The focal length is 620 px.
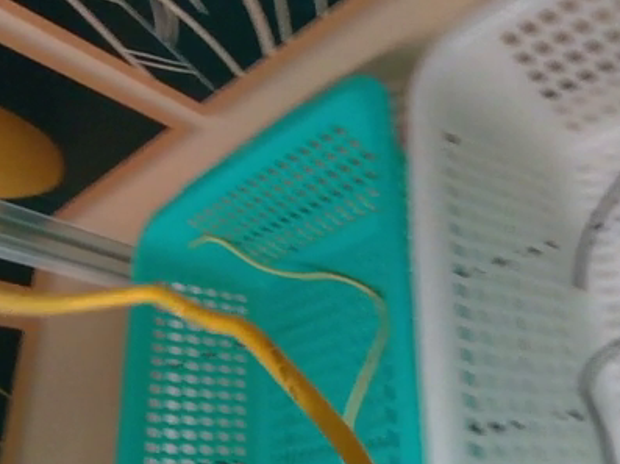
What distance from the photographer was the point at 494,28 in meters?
0.308

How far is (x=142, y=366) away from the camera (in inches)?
18.05

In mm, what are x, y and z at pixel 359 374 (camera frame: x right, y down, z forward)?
(35, 99, 420)

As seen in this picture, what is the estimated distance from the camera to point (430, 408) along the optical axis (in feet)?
0.836

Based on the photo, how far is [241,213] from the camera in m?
0.475

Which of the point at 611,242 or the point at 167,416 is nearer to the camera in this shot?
the point at 611,242

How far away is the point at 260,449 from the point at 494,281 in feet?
0.863

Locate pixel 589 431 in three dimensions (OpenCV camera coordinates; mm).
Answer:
(139, 99, 288)

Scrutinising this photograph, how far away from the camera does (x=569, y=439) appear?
28.1cm

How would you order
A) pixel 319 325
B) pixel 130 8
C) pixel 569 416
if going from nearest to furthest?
pixel 569 416 → pixel 130 8 → pixel 319 325

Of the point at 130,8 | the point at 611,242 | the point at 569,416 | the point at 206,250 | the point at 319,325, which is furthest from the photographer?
the point at 206,250

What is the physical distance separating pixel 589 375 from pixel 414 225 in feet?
0.398

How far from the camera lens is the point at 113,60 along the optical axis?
0.444 metres

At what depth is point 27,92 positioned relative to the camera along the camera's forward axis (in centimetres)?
47.8

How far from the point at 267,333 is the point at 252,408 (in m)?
0.063

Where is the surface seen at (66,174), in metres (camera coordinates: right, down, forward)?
(-0.215, -0.050, 0.577)

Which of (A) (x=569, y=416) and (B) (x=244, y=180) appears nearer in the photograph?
(A) (x=569, y=416)

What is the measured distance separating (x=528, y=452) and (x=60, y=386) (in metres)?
0.513

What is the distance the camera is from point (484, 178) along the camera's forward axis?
319 mm

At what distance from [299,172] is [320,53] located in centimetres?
8.0

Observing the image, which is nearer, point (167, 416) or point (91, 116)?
point (167, 416)

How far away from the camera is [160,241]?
1.634ft
